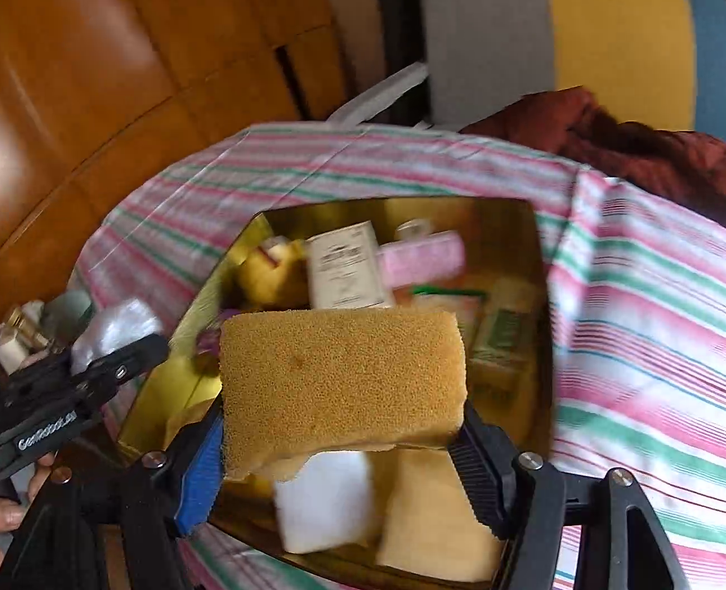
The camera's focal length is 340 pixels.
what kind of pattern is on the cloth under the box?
pink, green and white stripes
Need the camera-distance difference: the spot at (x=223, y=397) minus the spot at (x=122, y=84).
-50.6 centimetres
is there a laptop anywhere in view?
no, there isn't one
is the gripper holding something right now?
yes, it has something pinched between its jaws.
